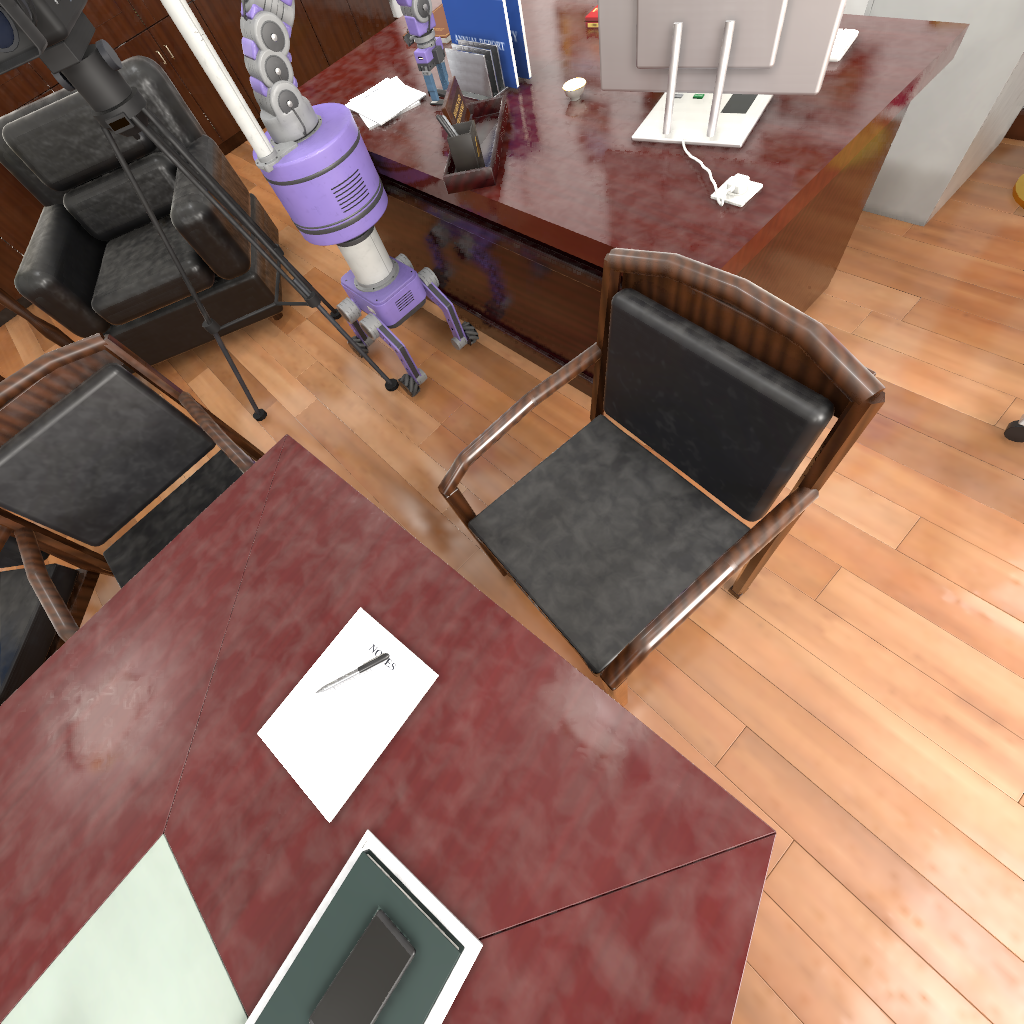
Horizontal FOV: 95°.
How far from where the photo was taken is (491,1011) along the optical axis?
56.7cm

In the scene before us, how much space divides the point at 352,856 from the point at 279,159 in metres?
1.79

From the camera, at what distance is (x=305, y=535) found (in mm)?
947

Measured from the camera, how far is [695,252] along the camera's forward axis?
1056 millimetres

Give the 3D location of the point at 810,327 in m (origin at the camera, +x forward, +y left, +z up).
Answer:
(0.711, -0.458, 0.283)

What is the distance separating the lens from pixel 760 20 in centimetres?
101.9

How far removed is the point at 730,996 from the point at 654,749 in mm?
255

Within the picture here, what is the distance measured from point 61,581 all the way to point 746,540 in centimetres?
197.1

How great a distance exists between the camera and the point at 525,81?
159.2cm

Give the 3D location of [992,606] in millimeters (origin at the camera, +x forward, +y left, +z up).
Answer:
(1276, -1323, -260)

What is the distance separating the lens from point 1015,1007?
962 mm

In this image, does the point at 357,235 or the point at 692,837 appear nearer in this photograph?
the point at 692,837

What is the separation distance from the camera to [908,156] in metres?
1.78

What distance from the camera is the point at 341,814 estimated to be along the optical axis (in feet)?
2.30

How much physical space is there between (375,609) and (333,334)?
206.4 cm

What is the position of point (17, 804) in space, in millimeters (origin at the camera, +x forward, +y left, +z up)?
(826, 881, -521)

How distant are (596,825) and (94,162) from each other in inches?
132.69

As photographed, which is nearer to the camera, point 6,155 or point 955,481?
point 955,481

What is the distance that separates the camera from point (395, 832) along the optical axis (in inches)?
26.57

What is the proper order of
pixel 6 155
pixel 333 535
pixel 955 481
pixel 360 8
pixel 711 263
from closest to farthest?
pixel 333 535
pixel 711 263
pixel 955 481
pixel 6 155
pixel 360 8

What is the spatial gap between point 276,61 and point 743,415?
160.3 centimetres

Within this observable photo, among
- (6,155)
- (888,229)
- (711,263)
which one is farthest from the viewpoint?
(6,155)
